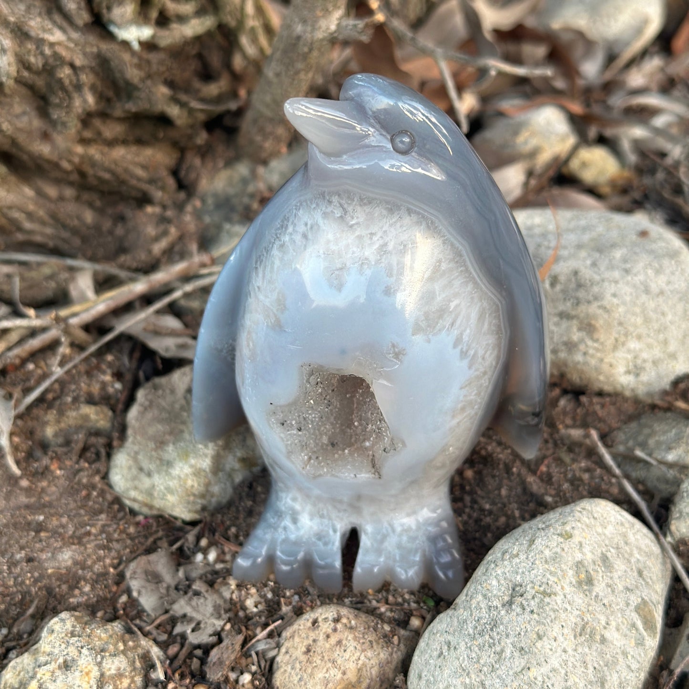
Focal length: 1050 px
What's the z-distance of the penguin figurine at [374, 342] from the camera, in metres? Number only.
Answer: 0.217
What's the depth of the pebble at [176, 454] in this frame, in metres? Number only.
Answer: 0.269
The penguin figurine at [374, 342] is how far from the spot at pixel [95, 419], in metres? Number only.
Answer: 0.096
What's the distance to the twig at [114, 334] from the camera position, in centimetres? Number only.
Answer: 28.3
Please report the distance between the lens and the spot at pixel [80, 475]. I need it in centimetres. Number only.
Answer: 26.5
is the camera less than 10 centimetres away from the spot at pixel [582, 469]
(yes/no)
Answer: No
